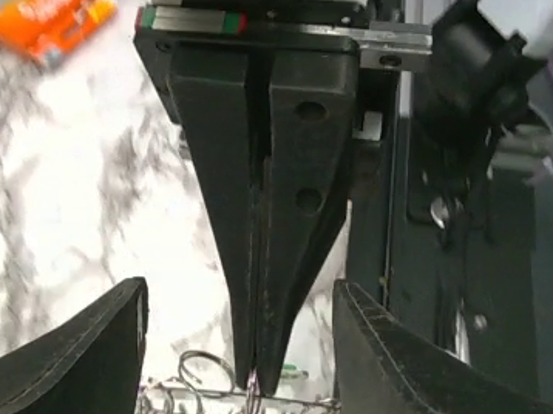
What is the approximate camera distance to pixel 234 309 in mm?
201

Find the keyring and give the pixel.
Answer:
(252,403)

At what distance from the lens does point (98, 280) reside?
0.487m

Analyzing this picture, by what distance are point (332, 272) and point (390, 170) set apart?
0.377 feet

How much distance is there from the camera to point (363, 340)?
4.03 inches

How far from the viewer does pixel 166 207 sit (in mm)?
520

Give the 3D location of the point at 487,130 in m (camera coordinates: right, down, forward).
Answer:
(0.178, -0.065, 0.515)

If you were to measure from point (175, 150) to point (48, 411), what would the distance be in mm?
476

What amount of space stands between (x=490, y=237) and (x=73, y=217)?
0.359 meters

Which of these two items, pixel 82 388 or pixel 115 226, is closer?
pixel 82 388

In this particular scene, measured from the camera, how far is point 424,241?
523 mm

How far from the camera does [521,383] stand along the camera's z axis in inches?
18.72

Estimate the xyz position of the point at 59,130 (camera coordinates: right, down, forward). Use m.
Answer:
(-0.197, -0.069, 0.545)

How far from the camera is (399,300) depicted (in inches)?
19.74

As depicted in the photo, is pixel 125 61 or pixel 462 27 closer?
pixel 462 27

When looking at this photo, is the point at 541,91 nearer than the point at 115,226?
No

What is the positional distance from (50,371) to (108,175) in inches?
18.09

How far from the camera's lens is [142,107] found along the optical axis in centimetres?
56.2
